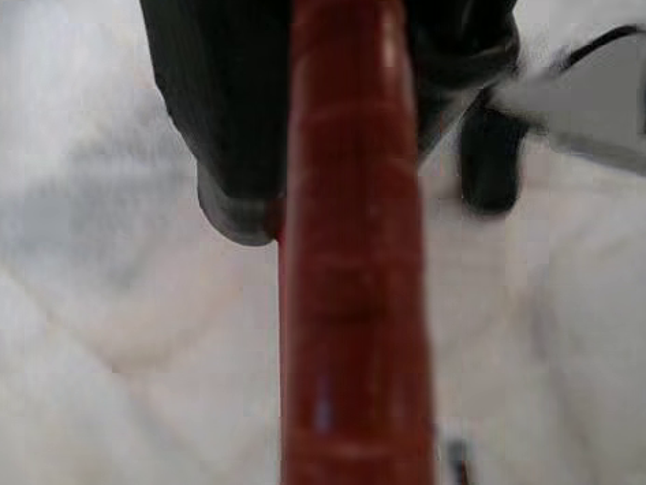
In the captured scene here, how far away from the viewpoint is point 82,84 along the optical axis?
56.1 cm

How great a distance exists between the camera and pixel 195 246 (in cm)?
59.0

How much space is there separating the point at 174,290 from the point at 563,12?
53.1 centimetres

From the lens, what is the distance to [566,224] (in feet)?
2.15

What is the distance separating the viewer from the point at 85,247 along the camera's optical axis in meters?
0.57

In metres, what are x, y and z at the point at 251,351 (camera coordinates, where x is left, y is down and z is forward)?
(0.080, 0.124, 0.607)

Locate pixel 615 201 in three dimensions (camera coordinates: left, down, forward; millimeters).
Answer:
(-344, -48, 665)

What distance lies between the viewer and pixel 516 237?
647 mm

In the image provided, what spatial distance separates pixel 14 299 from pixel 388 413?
2.051 ft

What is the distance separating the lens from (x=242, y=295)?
1.972ft

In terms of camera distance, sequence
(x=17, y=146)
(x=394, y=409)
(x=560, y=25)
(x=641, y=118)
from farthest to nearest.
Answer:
(x=560, y=25) → (x=17, y=146) → (x=641, y=118) → (x=394, y=409)

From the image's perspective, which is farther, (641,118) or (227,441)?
(227,441)

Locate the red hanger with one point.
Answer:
(348,279)

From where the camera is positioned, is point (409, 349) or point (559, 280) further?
point (559, 280)

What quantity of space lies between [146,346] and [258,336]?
0.12m

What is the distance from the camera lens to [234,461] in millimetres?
614

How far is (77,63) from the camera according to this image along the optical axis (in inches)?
22.01

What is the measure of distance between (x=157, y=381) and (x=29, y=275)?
18.1 centimetres
